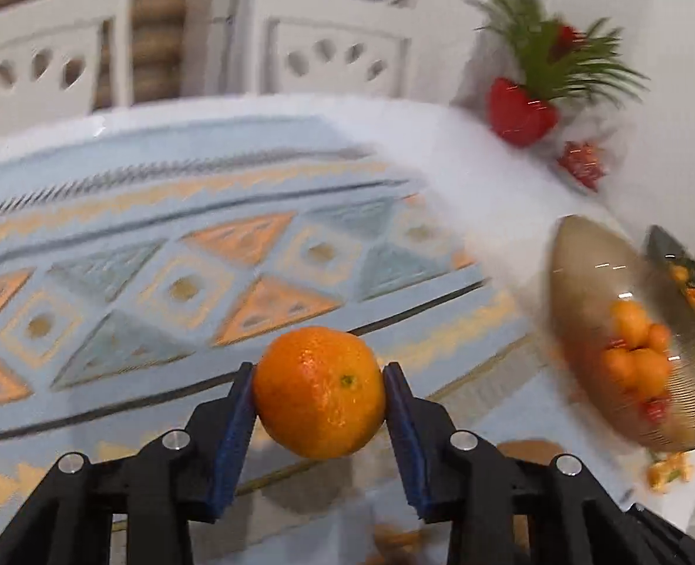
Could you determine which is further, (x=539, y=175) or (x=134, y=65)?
(x=134, y=65)

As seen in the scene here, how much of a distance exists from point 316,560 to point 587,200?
0.757m

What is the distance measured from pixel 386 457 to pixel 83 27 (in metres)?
0.672

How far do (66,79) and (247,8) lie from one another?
321mm

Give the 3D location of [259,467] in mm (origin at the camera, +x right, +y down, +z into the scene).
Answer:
(-43, 93, 162)

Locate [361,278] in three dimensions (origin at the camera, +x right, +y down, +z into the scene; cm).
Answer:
(1.0, -0.3, 26.1)

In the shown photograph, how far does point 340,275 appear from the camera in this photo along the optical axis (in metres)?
0.257

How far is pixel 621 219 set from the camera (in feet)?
2.005

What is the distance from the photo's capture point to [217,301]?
217 millimetres

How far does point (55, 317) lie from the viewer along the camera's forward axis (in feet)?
0.558

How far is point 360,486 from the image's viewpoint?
0.170 m

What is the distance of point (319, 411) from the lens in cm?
9.5

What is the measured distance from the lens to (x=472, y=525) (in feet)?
0.164

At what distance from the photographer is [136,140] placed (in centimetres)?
31.6

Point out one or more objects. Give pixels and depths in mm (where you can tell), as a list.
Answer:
- orange mandarin [319,391]: 96 mm
- tan glass bowl [607,277]
- green plant [539,56]: 506 mm
- dark plate [683,271]

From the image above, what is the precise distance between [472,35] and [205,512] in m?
0.818

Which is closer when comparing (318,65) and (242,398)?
(242,398)

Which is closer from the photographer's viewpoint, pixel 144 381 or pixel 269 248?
pixel 144 381
